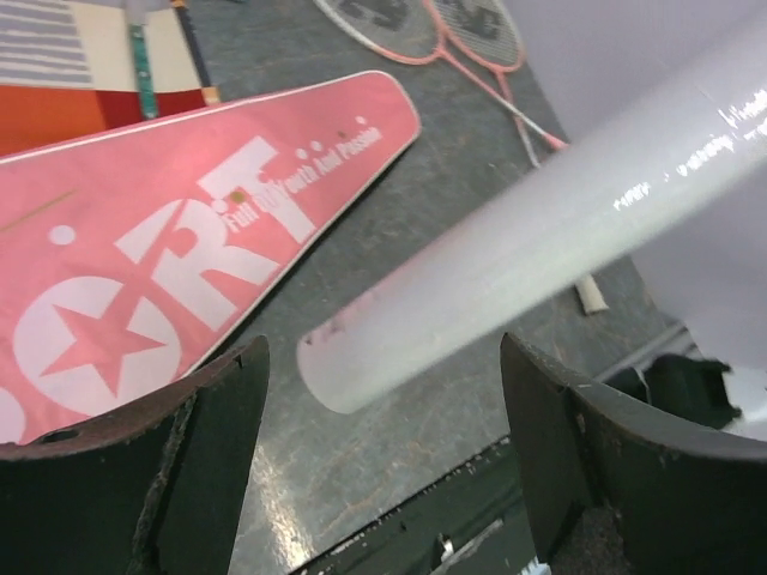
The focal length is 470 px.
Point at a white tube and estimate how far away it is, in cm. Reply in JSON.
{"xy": [672, 155], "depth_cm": 21.8}
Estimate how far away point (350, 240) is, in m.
0.50
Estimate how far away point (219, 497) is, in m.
0.11
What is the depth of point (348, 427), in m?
0.42
